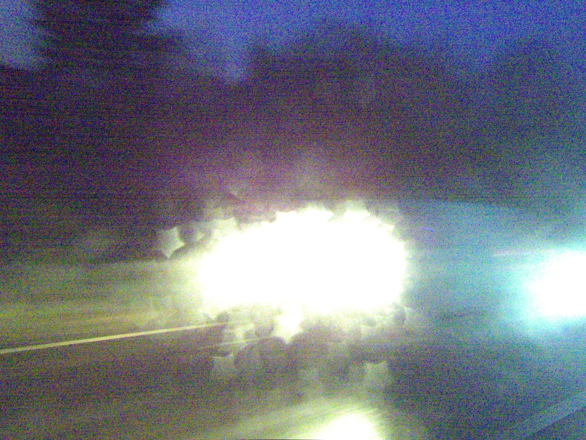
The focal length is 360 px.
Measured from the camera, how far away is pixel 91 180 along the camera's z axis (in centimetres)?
1073

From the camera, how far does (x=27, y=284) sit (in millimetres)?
6909

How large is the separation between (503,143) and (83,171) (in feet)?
69.6

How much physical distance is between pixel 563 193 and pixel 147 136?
24.8 metres

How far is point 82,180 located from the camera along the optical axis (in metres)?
10.6

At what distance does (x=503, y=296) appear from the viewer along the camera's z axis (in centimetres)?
563

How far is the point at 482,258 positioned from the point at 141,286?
21.0 ft

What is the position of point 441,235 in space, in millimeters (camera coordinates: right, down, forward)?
(1963, 206, 4870)

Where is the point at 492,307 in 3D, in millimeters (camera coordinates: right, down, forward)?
(2979, 1257, 5513)

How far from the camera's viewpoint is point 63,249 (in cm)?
825

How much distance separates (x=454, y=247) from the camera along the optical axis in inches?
200

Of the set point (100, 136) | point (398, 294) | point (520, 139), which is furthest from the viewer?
point (520, 139)

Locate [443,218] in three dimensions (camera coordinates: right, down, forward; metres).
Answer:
(2.14, -0.02, 5.24)

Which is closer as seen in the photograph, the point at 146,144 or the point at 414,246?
the point at 414,246

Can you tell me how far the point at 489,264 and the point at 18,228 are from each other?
9.92 meters

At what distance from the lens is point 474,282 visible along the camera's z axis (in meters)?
5.30

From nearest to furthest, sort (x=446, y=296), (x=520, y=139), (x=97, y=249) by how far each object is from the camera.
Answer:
(x=446, y=296)
(x=97, y=249)
(x=520, y=139)

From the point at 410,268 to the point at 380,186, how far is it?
1374 centimetres

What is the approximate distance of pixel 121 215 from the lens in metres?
10.0

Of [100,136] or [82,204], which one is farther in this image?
[100,136]

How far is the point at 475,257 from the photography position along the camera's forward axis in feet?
17.3

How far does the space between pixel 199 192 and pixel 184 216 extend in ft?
4.51

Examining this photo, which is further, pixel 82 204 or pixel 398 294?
pixel 82 204
